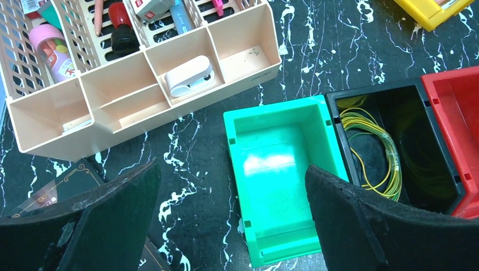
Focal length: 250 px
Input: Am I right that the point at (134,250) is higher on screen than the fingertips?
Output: No.
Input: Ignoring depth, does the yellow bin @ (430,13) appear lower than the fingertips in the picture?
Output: No.
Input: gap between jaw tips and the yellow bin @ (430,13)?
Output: It measures 41.0 centimeters.
